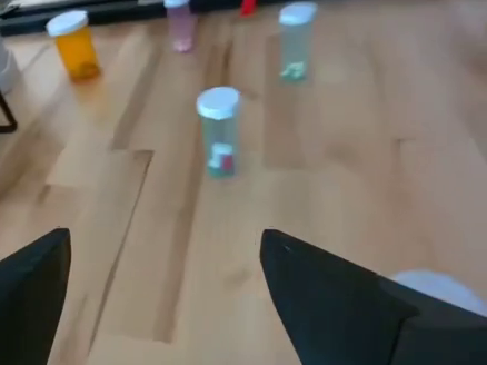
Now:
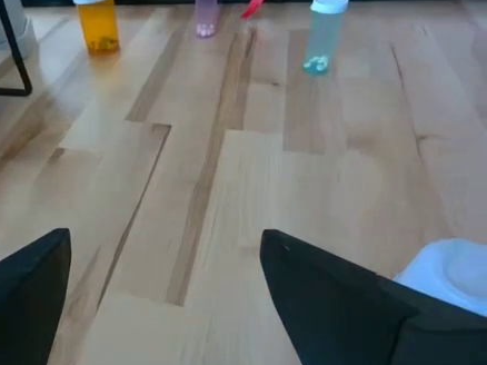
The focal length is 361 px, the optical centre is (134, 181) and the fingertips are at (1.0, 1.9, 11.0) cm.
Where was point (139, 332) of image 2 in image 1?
out of view
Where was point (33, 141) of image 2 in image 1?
[22, 180]
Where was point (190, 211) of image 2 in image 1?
[174, 243]
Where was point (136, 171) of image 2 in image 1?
[120, 205]
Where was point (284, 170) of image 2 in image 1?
[265, 190]
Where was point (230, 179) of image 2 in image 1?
[213, 205]
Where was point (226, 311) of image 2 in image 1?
[214, 344]
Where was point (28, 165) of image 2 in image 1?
[17, 206]
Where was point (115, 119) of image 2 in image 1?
[98, 149]
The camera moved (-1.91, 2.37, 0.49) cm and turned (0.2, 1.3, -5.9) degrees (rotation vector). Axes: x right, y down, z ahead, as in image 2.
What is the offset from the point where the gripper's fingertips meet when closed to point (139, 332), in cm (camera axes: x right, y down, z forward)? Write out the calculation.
Same point in image 1: out of view, so can't triangulate
Estimated depth ≈ 18.2 cm
Right of the camera = (x - centre x) × depth / focal length = (139 - 134) × 18.2 / 361 = 0.3 cm
Down from the camera = (y - centre y) × depth / focal length = (332 - 181) × 18.2 / 361 = 7.6 cm
From the fingertips = (right, down, depth) - fingertips = (0.3, 7.6, 18.2) - (1.0, 1.9, 11.0) = (-0.7, 5.7, 7.2) cm
Between the fingers? no
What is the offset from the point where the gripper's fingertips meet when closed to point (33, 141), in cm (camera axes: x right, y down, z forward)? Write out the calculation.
Same point in image 1: (22, 180)
Lens distortion: small
Corrected for the turn = (22, 180) rotated by (-0.2, -1.3, 5.9) degrees = (14, 169)
Parallax in y = 169 - 141 = 28 px
Pixels from centre = 169 - 181 = -12 px
Depth = (focal length × move down - pixels from centre × move ahead) / parallax = (361 × 2.37 - (-12) × 0.49) / 28 = (855.57 - (-5.88)) / 28 = 861.45 / 28 = 30.8 cm
Right of the camera = (x - centre x) × depth / focal length = (33 - 134) × 30.8 / 361 = -8.6 cm
Down from the camera = (y - centre y) × depth / focal length = (141 - 181) × 30.8 / 361 = -3.4 cm
From the fingertips = (right, down, depth) - fingertips = (-8.6, -3.4, 30.8) - (1.0, 1.9, 11.0) = (-9.6, -5.3, 19.8) cm
Between the fingers? no
